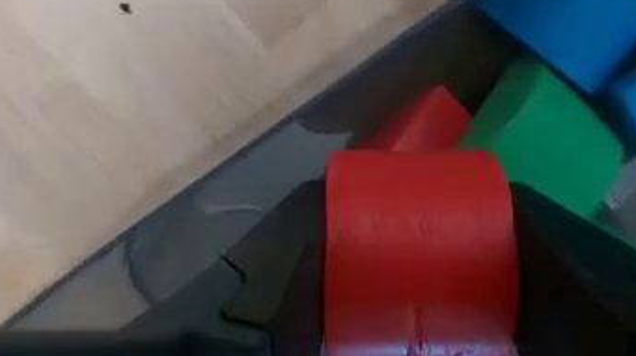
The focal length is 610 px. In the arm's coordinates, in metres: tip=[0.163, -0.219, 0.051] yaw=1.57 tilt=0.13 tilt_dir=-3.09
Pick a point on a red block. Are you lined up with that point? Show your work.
Red block: at (420, 252)
Where the gripper would land: (417, 206)
Offset right in the picture ≈ -0.001 m
Offset up in the picture ≈ 0.001 m
Picture right, in the arm's axes = (cos(yaw), sin(yaw)) = (cos(1.57), sin(1.57)) = (0.001, 1.000)
Picture up, in the arm's axes = (-sin(yaw), cos(yaw)) = (-1.000, 0.001)
Move = offset right * picture right + offset up * picture up = -0.001 * (0.001, 1.000) + 0.001 * (-1.000, 0.001) = (-0.001, -0.001) m
Target = tip + move = (0.163, -0.219) + (-0.001, -0.001) = (0.162, -0.220) m
Distance to move = sqrt((-0.001)^2 + (-0.001)^2) = 0.001 m
Lined up (within 0.02 m)? 0.001 < 0.02, so yes
